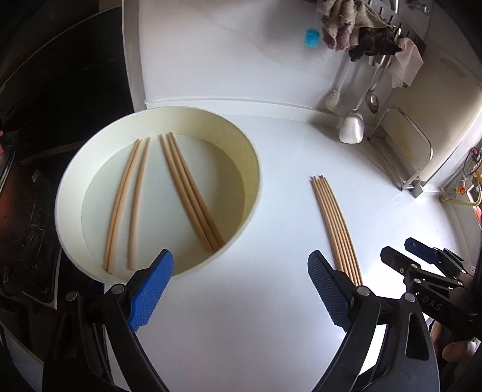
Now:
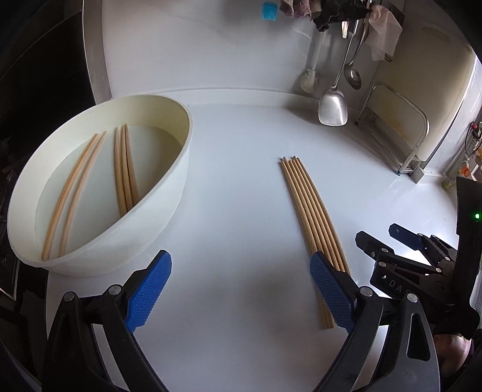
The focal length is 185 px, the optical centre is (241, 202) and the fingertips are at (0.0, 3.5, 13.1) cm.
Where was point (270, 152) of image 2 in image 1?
[302, 170]
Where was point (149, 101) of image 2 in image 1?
[198, 114]
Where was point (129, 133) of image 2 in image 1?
[177, 142]
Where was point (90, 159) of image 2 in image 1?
[141, 166]
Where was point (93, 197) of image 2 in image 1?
[156, 208]
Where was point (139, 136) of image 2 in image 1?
[188, 146]
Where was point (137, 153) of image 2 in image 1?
[192, 164]
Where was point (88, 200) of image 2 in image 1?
[150, 211]
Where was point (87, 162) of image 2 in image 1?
[138, 169]
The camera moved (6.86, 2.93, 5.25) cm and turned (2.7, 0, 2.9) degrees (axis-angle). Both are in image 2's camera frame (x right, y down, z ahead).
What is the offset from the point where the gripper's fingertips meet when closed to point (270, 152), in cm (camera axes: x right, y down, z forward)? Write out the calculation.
Match in image 1: (302, 170)
Lens distortion: too large to triangulate
Depth ~ 29.3 cm
Right of the camera ~ 4.9 cm
Down from the camera ~ -8.2 cm
From the fingertips = (right, down, depth) - fingertips = (4.9, -8.2, 29.3) - (0.0, 3.5, 13.1) = (4.9, -11.7, 16.2) cm
Between the fingers? no
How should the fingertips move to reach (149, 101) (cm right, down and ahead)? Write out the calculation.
Match in image 1: (198, 114)
Lens distortion: too large to triangulate
Depth ~ 23.5 cm
Right of the camera ~ -14.4 cm
Down from the camera ~ -15.9 cm
From the fingertips = (right, down, depth) - fingertips = (-14.4, -15.9, 23.5) - (0.0, 3.5, 13.1) = (-14.4, -19.4, 10.4) cm
Between the fingers? no
